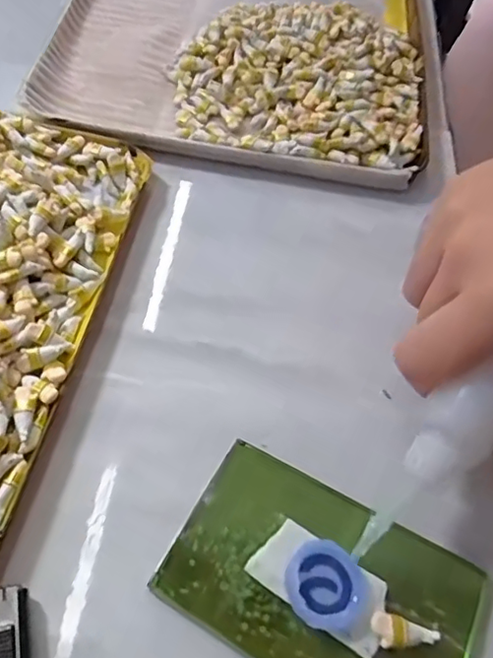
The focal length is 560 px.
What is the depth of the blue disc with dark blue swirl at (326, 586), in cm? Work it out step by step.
Endpoints: (326, 539), (326, 632)
True size ≈ 3.3 cm
Apparent size = 632 - 539 = 93 px
Distance = focal length * true size / apparent size = 560 * 3.3 / 93 = 19.9 cm
